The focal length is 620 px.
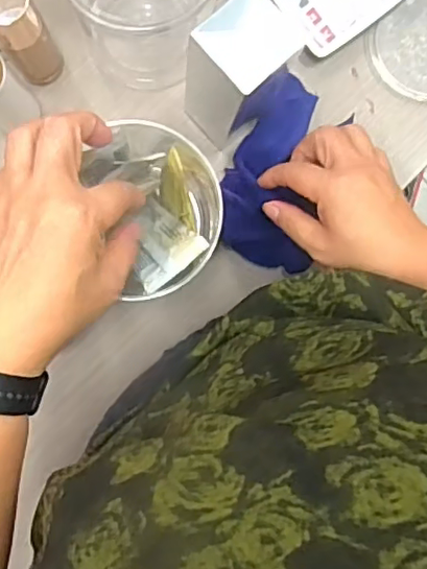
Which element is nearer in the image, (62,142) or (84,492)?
(84,492)

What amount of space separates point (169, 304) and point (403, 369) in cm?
31.1

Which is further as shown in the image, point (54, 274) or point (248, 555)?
point (54, 274)

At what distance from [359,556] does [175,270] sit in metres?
0.237

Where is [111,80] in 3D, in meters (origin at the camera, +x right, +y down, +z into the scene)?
(-0.090, -0.179, 0.523)

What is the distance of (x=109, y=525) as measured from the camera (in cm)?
23.3

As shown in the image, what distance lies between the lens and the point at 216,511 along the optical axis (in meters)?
0.220

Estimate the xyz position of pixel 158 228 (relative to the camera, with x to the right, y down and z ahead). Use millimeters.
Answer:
(-41, -42, 452)

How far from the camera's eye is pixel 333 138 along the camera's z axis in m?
0.438

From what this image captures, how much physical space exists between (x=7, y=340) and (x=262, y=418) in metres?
0.139

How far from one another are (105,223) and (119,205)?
0.71 inches

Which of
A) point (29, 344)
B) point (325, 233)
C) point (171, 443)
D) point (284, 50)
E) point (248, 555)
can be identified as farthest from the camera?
point (325, 233)

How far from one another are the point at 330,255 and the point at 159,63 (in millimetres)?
239

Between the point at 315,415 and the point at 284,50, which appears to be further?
the point at 284,50

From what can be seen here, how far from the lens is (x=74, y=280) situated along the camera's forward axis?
0.321m

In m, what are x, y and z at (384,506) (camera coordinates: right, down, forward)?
(0.054, 0.070, 0.205)

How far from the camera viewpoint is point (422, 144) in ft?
1.798

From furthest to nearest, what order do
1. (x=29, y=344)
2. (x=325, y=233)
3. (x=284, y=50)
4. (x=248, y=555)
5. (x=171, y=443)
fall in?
(x=325, y=233) > (x=284, y=50) > (x=29, y=344) > (x=171, y=443) > (x=248, y=555)

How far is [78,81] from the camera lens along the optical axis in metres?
0.520

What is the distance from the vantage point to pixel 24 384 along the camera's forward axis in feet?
1.055

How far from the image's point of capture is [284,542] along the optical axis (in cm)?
20.6

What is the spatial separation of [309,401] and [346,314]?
14.7 centimetres

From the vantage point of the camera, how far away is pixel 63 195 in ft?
1.049
